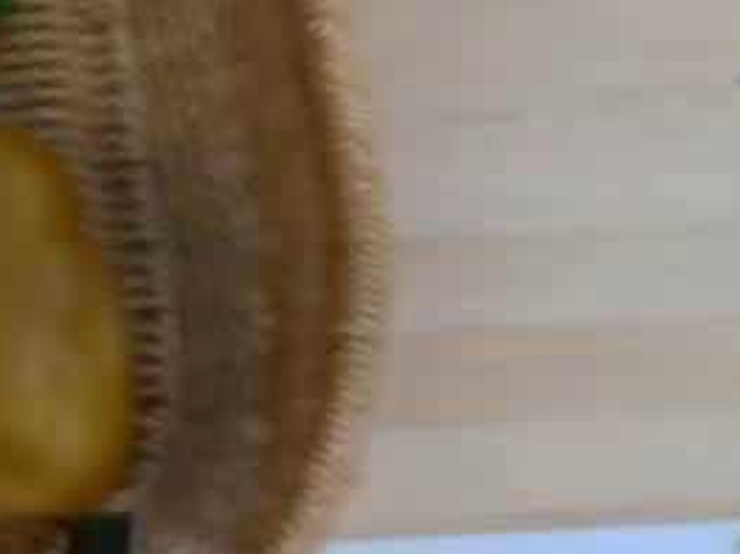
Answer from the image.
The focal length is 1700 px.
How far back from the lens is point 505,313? 41.9 centimetres
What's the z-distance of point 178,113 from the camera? 42.2 centimetres
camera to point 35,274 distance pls 36.1 centimetres
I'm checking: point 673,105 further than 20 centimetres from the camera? yes
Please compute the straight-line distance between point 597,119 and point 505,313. 5.9 centimetres
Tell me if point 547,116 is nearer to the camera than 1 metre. yes
